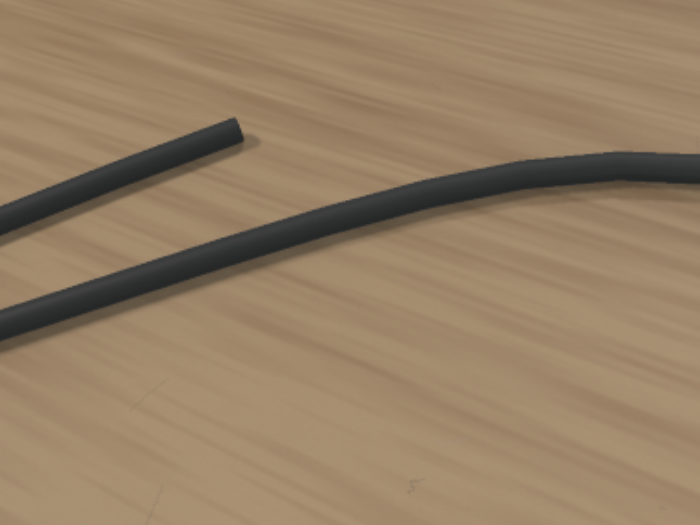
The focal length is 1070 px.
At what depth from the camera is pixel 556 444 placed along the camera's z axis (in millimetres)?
170

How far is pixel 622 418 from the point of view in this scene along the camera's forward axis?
0.17 meters

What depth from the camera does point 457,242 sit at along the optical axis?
206 millimetres

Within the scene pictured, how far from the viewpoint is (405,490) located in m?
0.17

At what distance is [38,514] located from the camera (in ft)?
0.58

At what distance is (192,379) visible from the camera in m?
0.19

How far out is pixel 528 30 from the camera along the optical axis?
0.826ft
